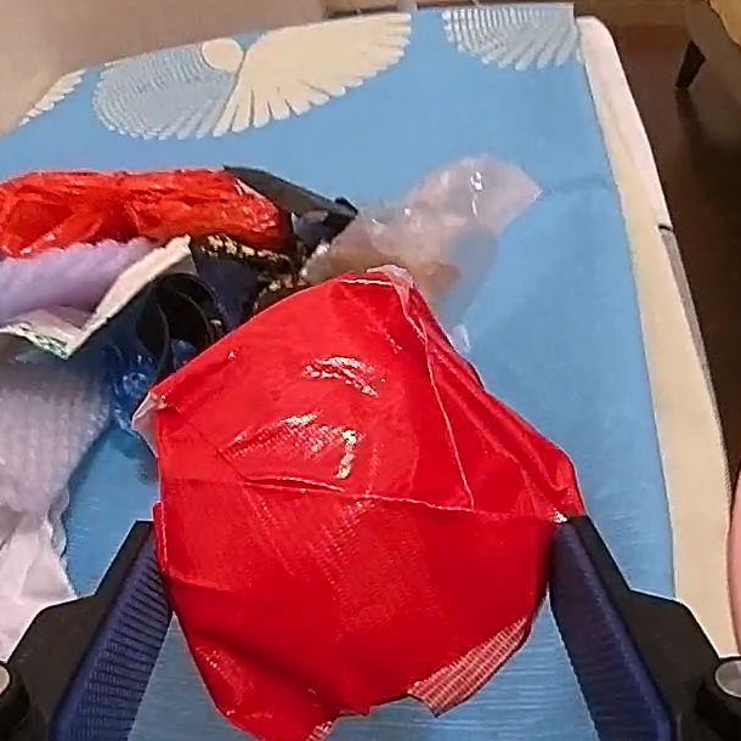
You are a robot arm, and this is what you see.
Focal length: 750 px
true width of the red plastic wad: 6.4 cm
